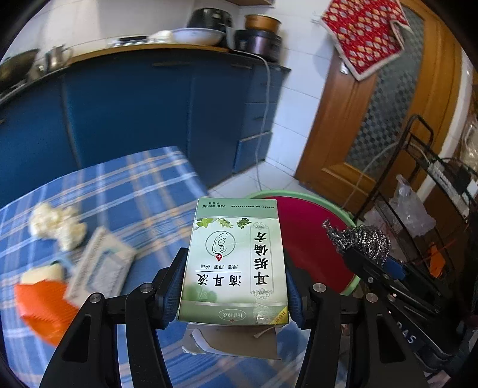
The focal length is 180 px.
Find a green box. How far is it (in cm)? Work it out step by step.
Position in the image: (236, 263)
Edges: (186, 260), (284, 265)
Apparent size = √((284 − 186)² + (265 − 260)²) = 98 px
Actual size ≈ 5.4 cm
Distance from the camera = focal length × actual size ÷ apparent size = 180 × 5.4 ÷ 98 = 9.9 cm
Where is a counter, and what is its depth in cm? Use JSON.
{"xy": [143, 191], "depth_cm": 27.0}
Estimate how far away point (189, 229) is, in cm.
23.2
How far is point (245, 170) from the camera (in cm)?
134.8
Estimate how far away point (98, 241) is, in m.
0.150
